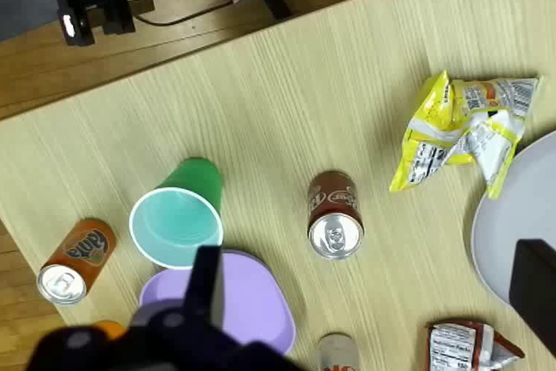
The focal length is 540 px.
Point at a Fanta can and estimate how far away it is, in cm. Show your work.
Position in the image: (79, 261)
Edges: (49, 300), (107, 223)
Apparent size = √((107 − 49)² + (300 − 223)²) = 96 px
Physical size ≈ 11.4 cm
Depth = focal length × physical size / apparent size = 540 × 11.4 / 96 = 64.1 cm
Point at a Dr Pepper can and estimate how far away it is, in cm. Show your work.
Position in the image: (332, 201)
Edges: (309, 214), (360, 214)
Apparent size = 360 − 309 = 51 px
Physical size ≈ 5.1 cm
Depth = focal length × physical size / apparent size = 540 × 5.1 / 51 = 54.0 cm
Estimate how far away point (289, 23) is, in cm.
54.5
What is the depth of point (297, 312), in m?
0.704
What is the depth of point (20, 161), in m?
0.642
